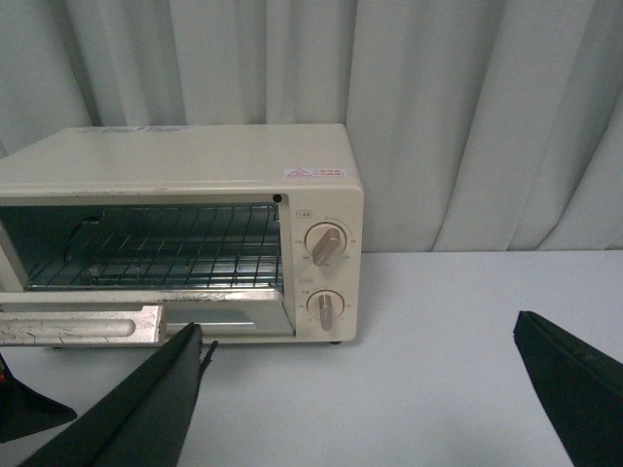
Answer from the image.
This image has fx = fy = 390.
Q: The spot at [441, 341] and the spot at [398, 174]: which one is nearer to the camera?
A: spot at [441, 341]
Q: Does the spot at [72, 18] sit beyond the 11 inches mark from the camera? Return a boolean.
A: True
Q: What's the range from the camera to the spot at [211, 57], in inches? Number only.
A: 17.1
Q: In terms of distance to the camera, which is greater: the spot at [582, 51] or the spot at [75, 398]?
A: spot at [582, 51]
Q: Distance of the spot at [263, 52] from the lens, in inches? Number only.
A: 17.5
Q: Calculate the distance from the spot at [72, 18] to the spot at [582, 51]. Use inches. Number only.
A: 23.0
